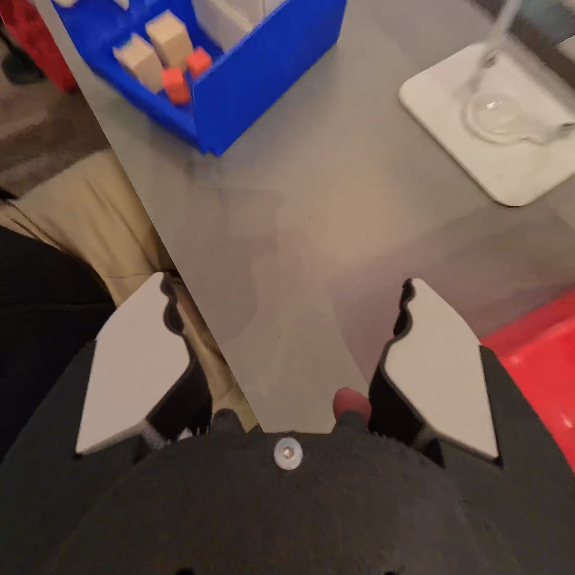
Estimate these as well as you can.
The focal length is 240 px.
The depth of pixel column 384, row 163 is 31 cm.
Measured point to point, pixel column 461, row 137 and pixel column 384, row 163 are 11 cm apart.
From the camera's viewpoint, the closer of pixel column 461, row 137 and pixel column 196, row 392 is pixel column 196, row 392.
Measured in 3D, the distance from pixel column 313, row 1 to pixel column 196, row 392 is 40 cm.
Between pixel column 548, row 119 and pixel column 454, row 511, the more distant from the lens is pixel column 548, row 119.
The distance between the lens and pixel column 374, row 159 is 31 cm.
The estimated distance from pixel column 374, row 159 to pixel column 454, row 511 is 35 cm.
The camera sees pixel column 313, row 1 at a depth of 27 cm.
